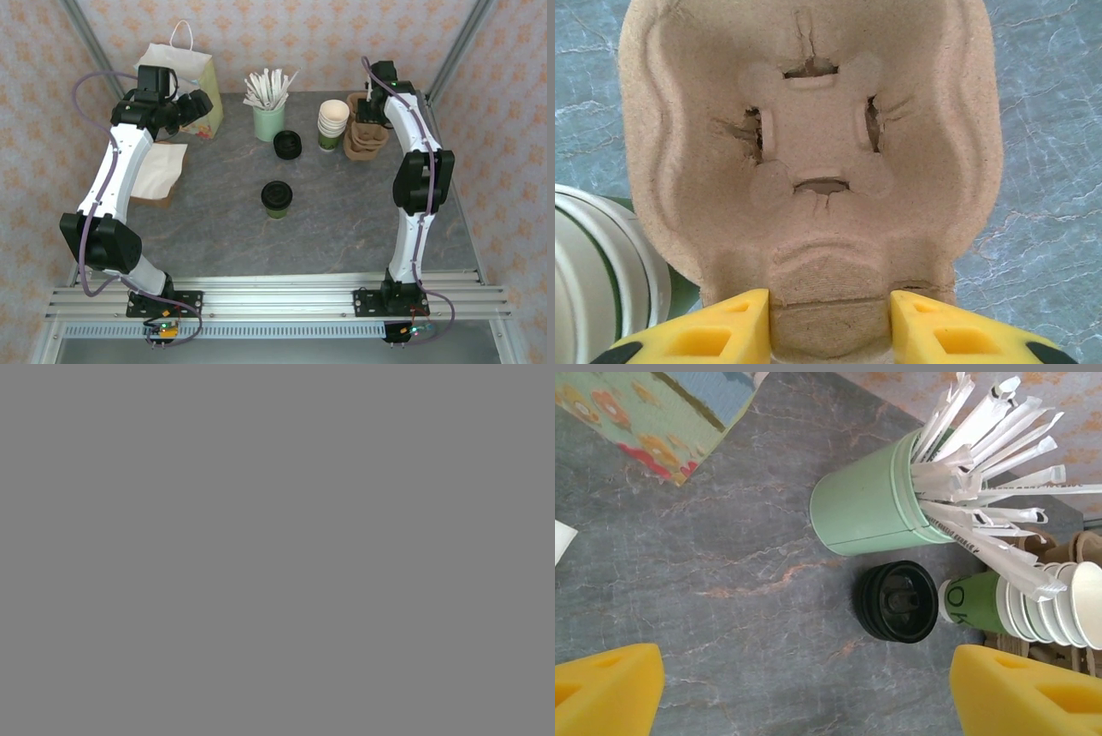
Operator: What's the spacing between the jaw tips and the floral paper bag located at (649, 378)? Roughly is fine. Tell me briefly.
Robot: 21 centimeters, roughly.
